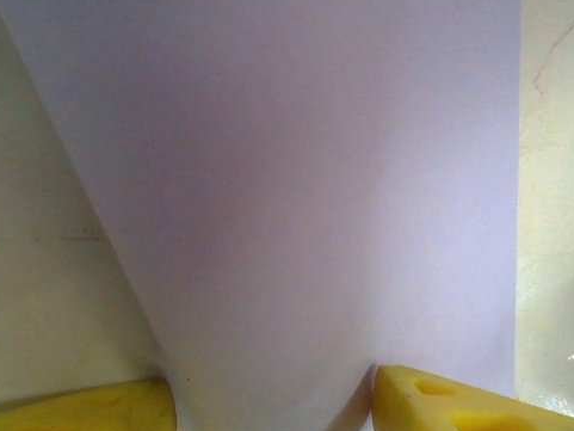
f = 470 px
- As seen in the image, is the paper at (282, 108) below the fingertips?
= no
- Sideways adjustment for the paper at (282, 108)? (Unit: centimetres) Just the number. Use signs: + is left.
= -0.3
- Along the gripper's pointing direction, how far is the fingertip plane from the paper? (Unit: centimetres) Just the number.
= 1.0
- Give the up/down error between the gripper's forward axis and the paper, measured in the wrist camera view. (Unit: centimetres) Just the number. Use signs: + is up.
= 5.4
